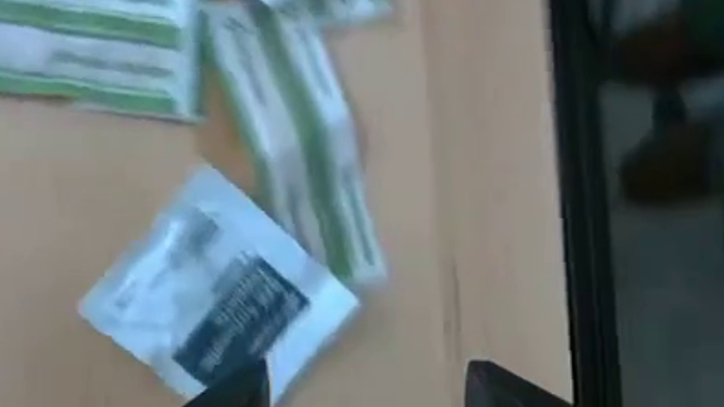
[INFO] camera-to-wipe packet seen at (213, 299) distance: 0.160 m
[INFO] the green-and-white bandage strip seen at (277, 76) long side: 0.083 m
[INFO] 3D dist the wipe packet seen at (213, 299) to the green-and-white bandage strip seen at (277, 76): 0.066 m
[INFO] the wipe packet seen at (213, 299) grip opening: 0.055 m
